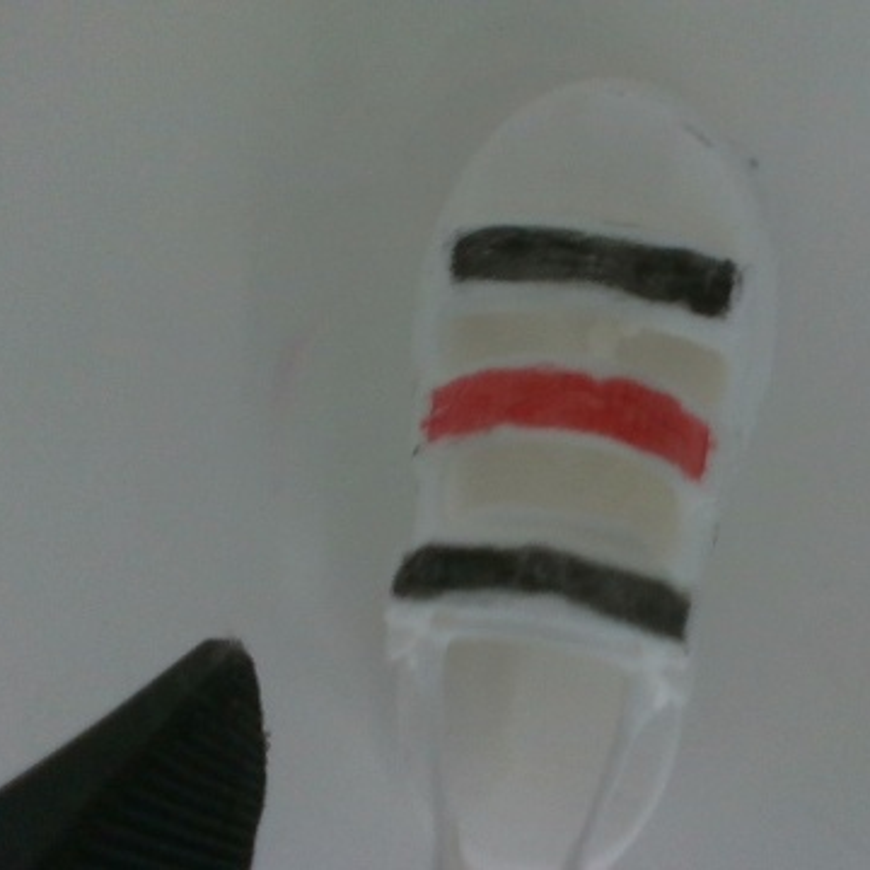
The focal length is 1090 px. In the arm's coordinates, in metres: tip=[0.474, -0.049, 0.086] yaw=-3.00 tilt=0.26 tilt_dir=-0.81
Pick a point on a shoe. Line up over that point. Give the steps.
Shoe: at (576, 436)
Going straight down, the gripper lands at: (606, 652)
Gap right in the image: about -0.005 m
Gap up in the image: about 0.027 m
Image right, in the arm's axes = (cos(yaw), sin(yaw)) = (cos(-3.00), sin(-3.00)) = (-0.990, -0.141)
Image up, in the arm's axes = (-sin(yaw), cos(yaw)) = (0.141, -0.990)
Move = gap right * image right + gap up * image up = -0.005 * (-0.990, -0.141) + 0.027 * (0.141, -0.990) = (0.009, -0.026) m
Goal = tip + move = (0.474, -0.049) + (0.009, -0.026) = (0.483, -0.075) m
Length of the move = sqrt(0.009^2 + (-0.026)^2) = 0.028 m
Lined up already (within 0.02 m)? 0.028 >= 0.02, so no
